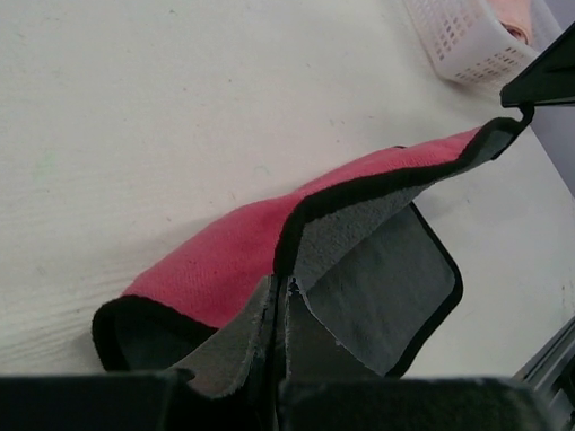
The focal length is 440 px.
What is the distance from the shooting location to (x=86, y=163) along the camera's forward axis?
0.824ft

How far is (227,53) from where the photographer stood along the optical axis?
0.359m

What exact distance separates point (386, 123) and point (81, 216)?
311 millimetres

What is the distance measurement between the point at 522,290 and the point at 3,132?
466mm

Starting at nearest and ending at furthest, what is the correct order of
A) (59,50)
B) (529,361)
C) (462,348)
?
1. (59,50)
2. (462,348)
3. (529,361)

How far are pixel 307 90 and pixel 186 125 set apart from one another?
0.138m

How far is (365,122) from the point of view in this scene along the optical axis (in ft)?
1.394

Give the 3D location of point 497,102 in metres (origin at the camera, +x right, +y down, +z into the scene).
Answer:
(0.319, -0.172, 0.649)

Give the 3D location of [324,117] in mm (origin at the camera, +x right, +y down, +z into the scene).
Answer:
(33, -87, 391)

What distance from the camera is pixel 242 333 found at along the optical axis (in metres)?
0.094

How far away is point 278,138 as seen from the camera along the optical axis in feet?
1.136

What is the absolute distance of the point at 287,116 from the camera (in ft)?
1.194

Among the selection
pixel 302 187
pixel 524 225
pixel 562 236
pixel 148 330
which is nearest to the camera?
pixel 148 330

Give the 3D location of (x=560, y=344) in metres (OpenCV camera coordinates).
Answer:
(0.284, 0.135, 0.444)

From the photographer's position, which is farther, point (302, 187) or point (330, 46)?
point (330, 46)

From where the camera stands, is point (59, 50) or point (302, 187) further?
point (302, 187)

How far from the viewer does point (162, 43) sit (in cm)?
32.3

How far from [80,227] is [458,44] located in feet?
1.569

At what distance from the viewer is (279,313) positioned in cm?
10.7

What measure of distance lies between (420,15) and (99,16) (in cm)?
43.6

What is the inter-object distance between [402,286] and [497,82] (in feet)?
1.266

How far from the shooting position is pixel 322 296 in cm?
29.9

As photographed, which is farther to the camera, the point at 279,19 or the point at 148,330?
the point at 279,19
